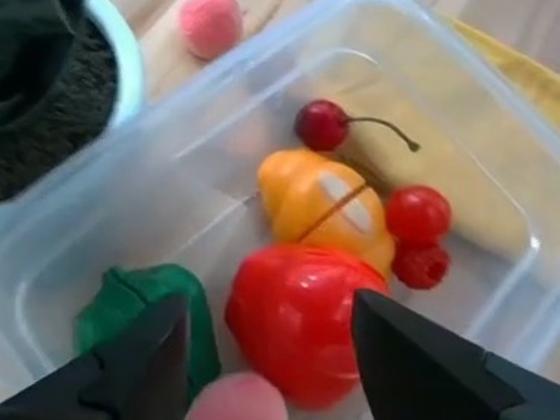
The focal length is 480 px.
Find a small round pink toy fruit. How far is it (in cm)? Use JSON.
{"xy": [210, 15], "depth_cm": 23.2}
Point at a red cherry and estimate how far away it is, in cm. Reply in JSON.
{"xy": [416, 209], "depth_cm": 19.4}
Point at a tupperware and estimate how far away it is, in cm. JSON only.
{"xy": [148, 203], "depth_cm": 21.5}
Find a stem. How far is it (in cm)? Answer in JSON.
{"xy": [353, 119], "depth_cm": 20.9}
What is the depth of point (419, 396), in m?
0.08
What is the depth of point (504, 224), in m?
0.20
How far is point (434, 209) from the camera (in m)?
0.19
